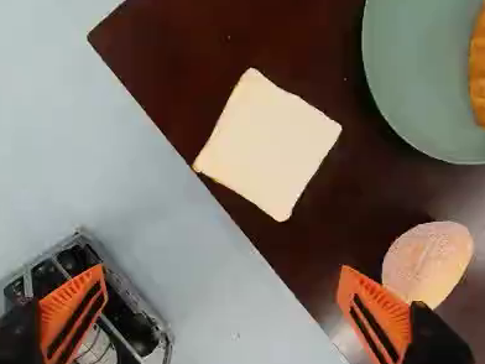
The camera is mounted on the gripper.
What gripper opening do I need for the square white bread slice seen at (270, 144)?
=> 11.1 cm
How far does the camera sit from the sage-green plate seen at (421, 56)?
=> 29.2 cm
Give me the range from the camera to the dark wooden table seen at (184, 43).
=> 28.7 cm
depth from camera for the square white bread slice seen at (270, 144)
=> 29.0 cm
